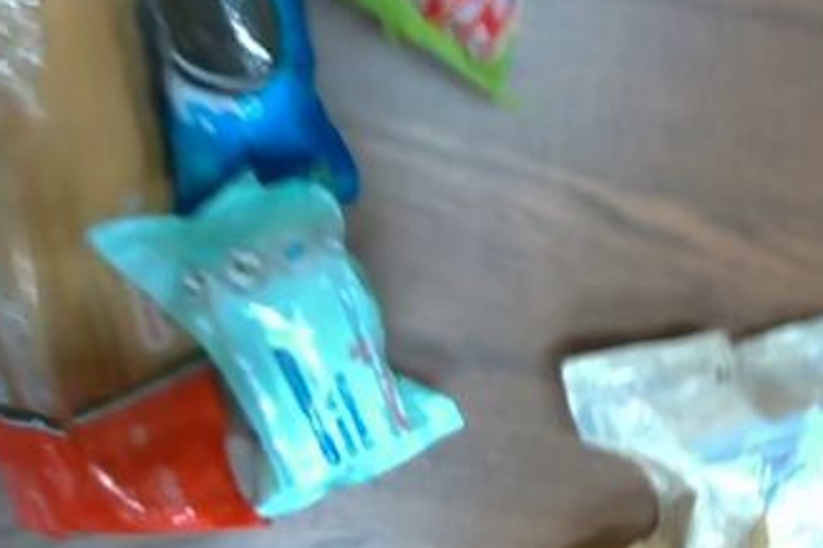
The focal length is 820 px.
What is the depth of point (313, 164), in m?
0.260
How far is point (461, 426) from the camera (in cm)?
33.1
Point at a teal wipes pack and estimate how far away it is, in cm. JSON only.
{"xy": [247, 267], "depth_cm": 24.5}
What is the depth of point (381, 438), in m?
0.284
